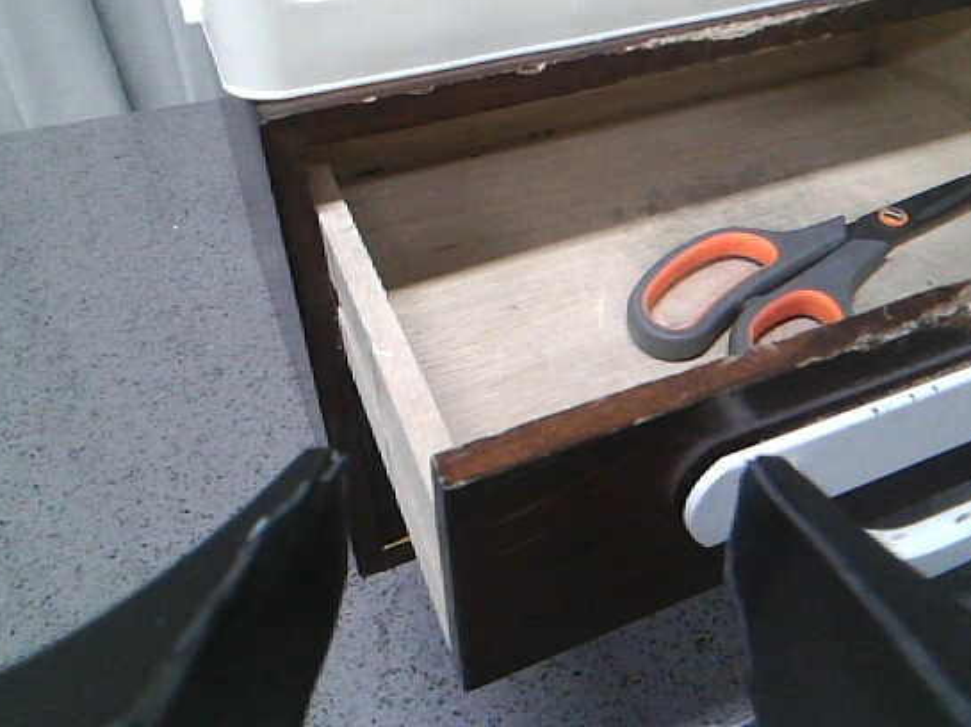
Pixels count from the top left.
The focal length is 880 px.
<question>right or left: where does the scissors at (809,271) have to go to get to the drawer at (496,218)?</question>
<answer>left</answer>
<question>Does 0.3 m of forward motion undershoot the scissors at (809,271), in terms of where the gripper's fingertips end up? Return a boolean.</question>
<answer>False</answer>
<question>Moving 0.6 m along the pointing direction, do the gripper's fingertips overshoot the drawer at (496,218)? Return a boolean.</question>
<answer>True</answer>
